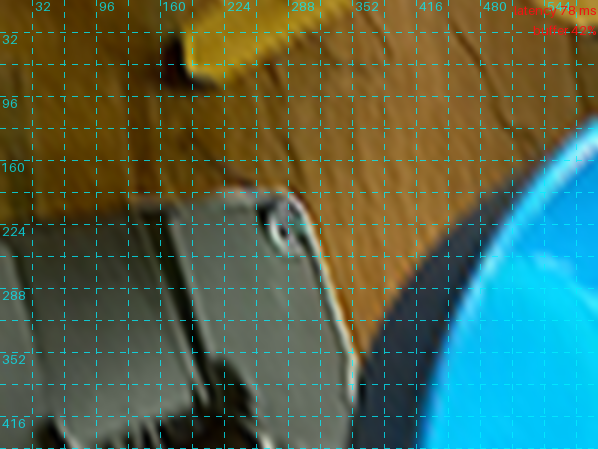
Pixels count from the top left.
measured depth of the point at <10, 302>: 59.3cm
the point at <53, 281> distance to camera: 67.0cm
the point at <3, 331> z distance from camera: 58.2cm
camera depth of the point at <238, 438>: 64.1cm
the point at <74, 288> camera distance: 68.4cm
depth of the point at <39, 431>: 57.8cm
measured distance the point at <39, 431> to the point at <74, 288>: 16.0cm
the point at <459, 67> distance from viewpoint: 148.9cm
